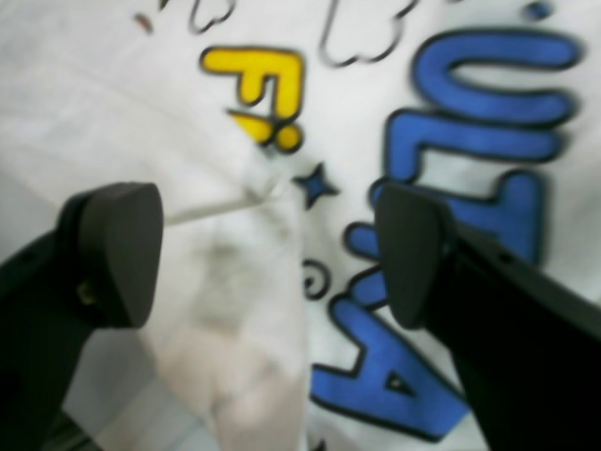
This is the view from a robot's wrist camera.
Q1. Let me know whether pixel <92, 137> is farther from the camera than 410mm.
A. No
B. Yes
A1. A

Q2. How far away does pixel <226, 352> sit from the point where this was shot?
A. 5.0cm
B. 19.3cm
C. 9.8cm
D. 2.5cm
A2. B

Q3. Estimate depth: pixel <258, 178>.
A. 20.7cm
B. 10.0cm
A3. A

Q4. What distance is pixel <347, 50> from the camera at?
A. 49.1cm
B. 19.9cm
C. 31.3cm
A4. B

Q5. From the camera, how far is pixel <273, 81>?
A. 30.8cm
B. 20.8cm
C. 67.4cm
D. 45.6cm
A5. B

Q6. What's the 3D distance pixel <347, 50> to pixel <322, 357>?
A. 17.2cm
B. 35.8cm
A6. A

